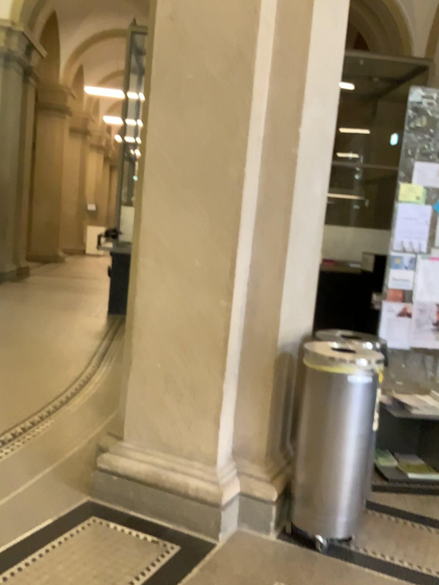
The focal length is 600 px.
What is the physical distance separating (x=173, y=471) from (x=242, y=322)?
789mm

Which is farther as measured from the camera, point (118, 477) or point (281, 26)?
point (118, 477)

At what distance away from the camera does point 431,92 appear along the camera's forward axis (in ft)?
12.7

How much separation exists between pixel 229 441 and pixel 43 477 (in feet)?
3.58

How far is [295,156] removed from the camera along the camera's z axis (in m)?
2.87

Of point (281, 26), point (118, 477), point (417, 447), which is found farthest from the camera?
point (417, 447)

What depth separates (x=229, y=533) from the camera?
277 centimetres

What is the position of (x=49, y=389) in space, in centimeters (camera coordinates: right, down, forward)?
(-132, 75, 465)

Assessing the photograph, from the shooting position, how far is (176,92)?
2806mm

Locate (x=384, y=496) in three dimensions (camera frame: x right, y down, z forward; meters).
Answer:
(0.94, 1.16, 3.43)

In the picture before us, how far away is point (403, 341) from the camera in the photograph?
3879mm

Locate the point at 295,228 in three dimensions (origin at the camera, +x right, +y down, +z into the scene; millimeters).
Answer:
(376, -317, 2963)

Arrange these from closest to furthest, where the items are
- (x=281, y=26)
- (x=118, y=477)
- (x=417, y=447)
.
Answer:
(x=281, y=26) < (x=118, y=477) < (x=417, y=447)

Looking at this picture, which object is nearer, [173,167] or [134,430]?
[173,167]

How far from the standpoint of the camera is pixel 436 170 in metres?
3.78

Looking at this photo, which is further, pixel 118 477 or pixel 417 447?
pixel 417 447

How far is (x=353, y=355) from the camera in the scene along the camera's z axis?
263 centimetres

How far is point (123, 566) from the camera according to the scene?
8.09ft

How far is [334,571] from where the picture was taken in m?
2.59

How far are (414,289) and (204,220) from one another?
1.74 meters

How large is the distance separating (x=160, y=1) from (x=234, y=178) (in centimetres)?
95

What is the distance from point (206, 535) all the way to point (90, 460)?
40.0 inches

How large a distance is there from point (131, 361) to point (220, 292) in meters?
0.62
